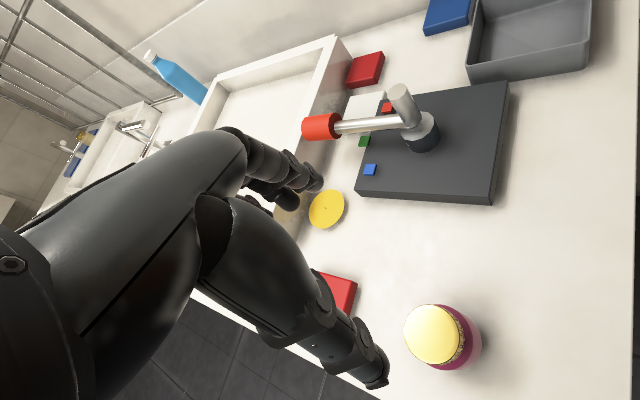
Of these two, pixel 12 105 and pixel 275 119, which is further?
pixel 12 105

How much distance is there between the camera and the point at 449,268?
394 mm

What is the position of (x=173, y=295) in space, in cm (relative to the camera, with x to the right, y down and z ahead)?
(-3.2, 2.1, 6.6)

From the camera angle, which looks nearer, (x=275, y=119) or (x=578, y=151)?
(x=578, y=151)

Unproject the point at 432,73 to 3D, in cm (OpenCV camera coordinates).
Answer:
(20.1, -22.6, 54.1)

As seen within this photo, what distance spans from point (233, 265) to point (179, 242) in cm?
1.8

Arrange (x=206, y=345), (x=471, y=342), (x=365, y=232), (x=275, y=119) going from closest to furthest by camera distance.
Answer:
(x=471, y=342) → (x=365, y=232) → (x=275, y=119) → (x=206, y=345)

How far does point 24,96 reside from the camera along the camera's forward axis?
80.88 inches

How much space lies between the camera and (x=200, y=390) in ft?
5.731

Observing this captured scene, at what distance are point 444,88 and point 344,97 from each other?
21.2 cm

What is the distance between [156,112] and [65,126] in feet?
4.265

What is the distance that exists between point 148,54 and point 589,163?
3.513ft

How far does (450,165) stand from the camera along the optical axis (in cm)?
41.9

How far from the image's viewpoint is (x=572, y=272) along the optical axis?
323 millimetres

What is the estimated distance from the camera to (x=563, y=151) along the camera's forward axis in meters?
0.374

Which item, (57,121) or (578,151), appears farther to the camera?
(57,121)

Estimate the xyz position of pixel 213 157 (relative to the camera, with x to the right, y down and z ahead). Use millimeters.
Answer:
(-35, -14, 101)

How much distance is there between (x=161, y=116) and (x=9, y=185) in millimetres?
1655

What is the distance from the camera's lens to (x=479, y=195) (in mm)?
380

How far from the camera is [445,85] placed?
1.689ft

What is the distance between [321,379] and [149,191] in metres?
1.527

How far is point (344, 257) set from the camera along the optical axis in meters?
0.492

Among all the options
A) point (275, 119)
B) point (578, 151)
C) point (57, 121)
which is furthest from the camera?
point (57, 121)
